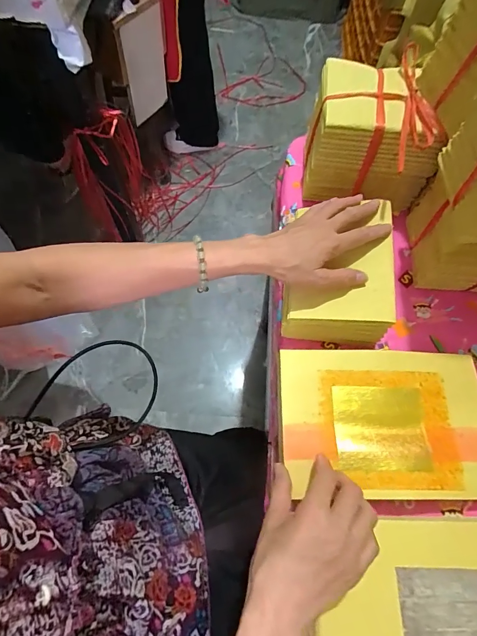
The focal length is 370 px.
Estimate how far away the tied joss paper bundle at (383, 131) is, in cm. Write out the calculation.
Edge pixels: (408, 50), (408, 208)
Physical size: about 22.2 cm
Size in pixels = 208 - 50 = 158 px
Distance = focal length * physical size / size in pixels = 370 * 22.2 / 158 = 52.0 cm
